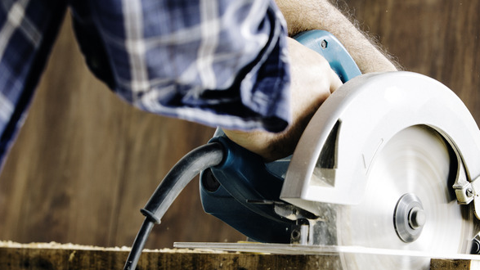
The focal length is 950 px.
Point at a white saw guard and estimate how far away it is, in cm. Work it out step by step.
Pixel: (374, 129)
Opposite edges: (292, 159), (472, 116)
Size in the image = sqrt((472 - 292)^2 + (159 - 116)^2) = 185 px
True size: about 14.4 cm
Distance = focal length * true size / size in the image = 950 * 14.4 / 185 = 73.9 cm
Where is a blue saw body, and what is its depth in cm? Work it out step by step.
Pixel: (257, 177)
Opposite edges: (231, 225), (334, 37)
Size in the image = sqrt((334 - 231)^2 + (225 - 37)^2) = 214 px
True size: about 18.6 cm
Distance = focal length * true size / size in the image = 950 * 18.6 / 214 = 82.6 cm
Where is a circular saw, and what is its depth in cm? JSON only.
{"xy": [370, 186], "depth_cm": 75.1}
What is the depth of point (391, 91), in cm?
75.8
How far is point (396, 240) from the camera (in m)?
0.771
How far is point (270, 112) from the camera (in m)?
0.590
